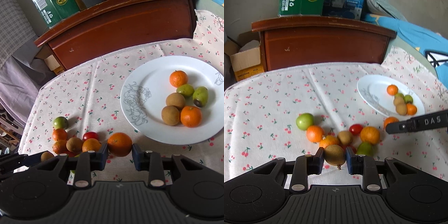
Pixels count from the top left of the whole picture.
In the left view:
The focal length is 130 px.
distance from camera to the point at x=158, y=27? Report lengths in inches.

~11.1in

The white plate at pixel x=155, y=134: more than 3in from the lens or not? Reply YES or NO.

YES

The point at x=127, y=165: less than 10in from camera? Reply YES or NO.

YES

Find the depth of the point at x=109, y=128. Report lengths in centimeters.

~21.9cm

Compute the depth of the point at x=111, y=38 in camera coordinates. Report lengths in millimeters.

~323mm

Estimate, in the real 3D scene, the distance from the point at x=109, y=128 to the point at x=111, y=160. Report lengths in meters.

~0.058m

